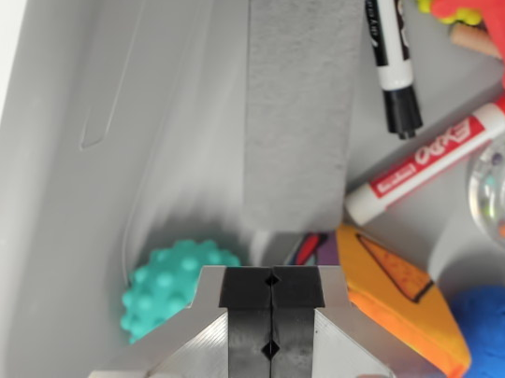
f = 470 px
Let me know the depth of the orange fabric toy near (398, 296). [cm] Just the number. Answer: 22.4
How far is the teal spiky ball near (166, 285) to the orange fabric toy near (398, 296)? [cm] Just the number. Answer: 11.2
